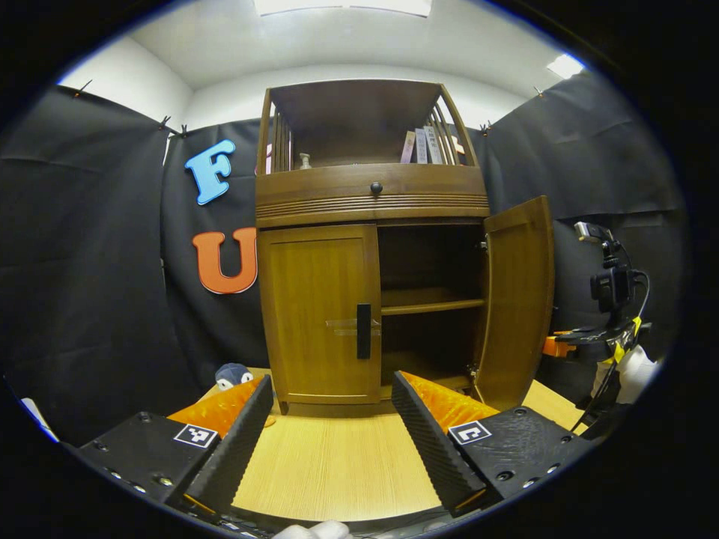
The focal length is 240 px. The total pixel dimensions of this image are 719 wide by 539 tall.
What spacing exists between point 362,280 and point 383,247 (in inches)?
13.00

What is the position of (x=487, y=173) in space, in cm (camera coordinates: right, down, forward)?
(67.8, -56.5, 103.4)

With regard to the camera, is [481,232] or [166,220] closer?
[481,232]

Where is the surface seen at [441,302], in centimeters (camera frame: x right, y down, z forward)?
(19.9, 8.8, 55.0)

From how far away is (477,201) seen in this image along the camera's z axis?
1.609 ft

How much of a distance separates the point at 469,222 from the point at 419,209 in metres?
0.13

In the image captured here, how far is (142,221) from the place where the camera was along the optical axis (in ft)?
2.04

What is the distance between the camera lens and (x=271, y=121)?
23.35 inches

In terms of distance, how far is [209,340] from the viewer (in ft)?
2.81

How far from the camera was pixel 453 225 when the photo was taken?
53.1cm

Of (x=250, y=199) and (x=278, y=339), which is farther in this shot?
(x=250, y=199)

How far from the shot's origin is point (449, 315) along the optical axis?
791 mm

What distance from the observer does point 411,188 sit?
1.609 feet

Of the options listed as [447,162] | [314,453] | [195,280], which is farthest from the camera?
[195,280]

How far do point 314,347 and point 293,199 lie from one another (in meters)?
0.38

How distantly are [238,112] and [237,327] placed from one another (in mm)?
1195

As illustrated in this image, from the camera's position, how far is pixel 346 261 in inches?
19.65

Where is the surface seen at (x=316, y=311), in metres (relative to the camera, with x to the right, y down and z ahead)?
(-0.092, 0.104, 0.505)

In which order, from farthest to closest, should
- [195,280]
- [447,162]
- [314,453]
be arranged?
[195,280], [447,162], [314,453]

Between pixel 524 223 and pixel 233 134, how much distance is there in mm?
1165

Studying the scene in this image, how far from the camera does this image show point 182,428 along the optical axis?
0.06m

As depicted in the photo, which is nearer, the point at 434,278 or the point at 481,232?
the point at 481,232

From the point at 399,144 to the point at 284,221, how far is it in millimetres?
668
